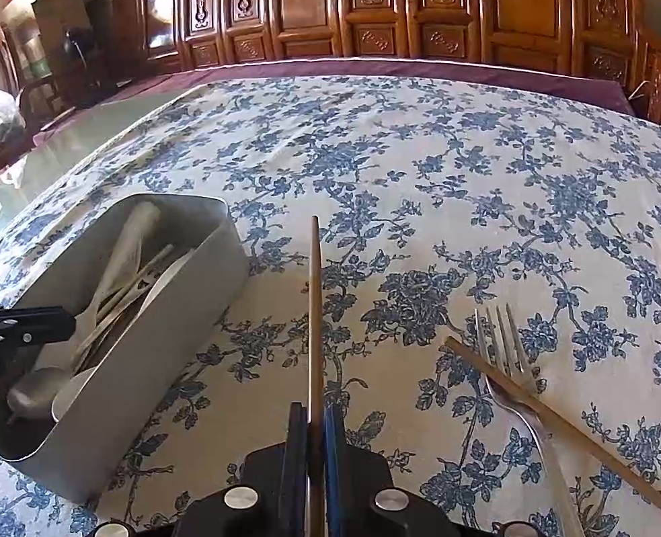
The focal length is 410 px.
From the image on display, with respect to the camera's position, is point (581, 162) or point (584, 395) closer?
point (584, 395)

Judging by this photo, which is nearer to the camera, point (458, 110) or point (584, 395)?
point (584, 395)

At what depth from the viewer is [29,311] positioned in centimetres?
20.2

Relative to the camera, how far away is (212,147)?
0.48m

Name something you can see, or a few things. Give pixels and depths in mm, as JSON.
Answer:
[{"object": "brown chopstick", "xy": [315, 300], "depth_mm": 177}, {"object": "metal fork", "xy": [510, 367], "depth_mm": 205}, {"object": "tray", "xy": [157, 374], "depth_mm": 211}]

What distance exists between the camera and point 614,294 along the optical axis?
231 mm

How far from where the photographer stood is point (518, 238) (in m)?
0.28

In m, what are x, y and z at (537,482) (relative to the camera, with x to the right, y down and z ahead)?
(0.097, 0.095, 0.155)

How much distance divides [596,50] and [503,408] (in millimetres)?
1164

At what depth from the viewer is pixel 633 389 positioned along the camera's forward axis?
0.18 meters

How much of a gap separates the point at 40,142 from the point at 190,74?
2.192 feet

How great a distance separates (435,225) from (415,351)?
0.12 m

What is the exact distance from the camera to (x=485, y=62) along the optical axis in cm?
104.8

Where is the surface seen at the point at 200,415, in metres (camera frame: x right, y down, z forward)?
(-0.071, 0.079, 0.208)

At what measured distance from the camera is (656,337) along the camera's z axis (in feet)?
0.65

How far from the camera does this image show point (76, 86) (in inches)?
58.55

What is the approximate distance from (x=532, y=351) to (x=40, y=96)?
196.0 cm

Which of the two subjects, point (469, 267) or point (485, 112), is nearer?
point (469, 267)
